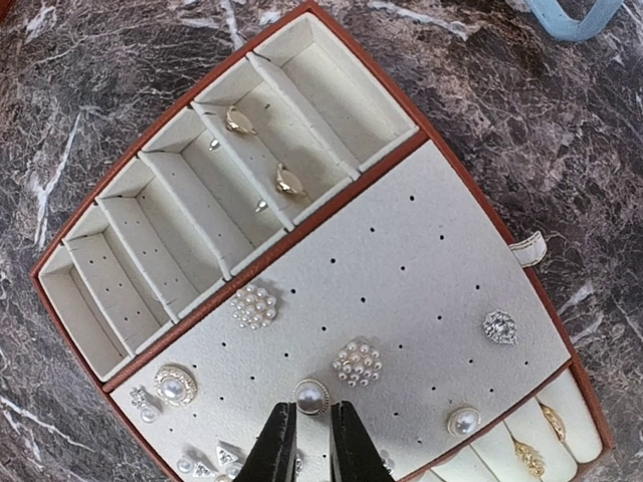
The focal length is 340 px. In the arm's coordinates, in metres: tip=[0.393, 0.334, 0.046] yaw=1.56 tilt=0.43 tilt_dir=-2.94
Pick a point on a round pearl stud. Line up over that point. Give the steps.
Round pearl stud: at (311, 397)
Where the gripper would land: (321, 376)
Offset right in the image ~ -0.001 m
Offset up in the image ~ 0.005 m (as if seen from straight overhead; perspective puts the point's pixel below the landing spot)
Image right, in the arm's axes = (cos(yaw), sin(yaw)) = (cos(1.56), sin(1.56)) = (0.011, 1.000)
Image up, in the arm's axes = (-sin(yaw), cos(yaw)) = (-1.000, 0.011)
Move = offset right * image right + offset up * image up = -0.001 * (0.011, 1.000) + 0.005 * (-1.000, 0.011) = (-0.005, -0.001) m
Target = tip + move = (0.393, 0.334) + (-0.005, -0.001) = (0.388, 0.333) m
Length of the move = sqrt((-0.005)**2 + (-0.001)**2) = 0.005 m
Lined up before the move (within 0.02 m)? 0.005 < 0.02, so yes
